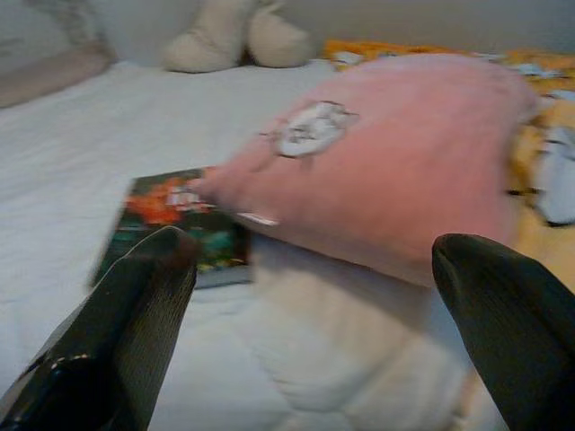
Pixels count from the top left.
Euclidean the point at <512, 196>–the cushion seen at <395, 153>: 0.20m
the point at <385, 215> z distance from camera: 0.26m
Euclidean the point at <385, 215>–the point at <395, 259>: 0.03m
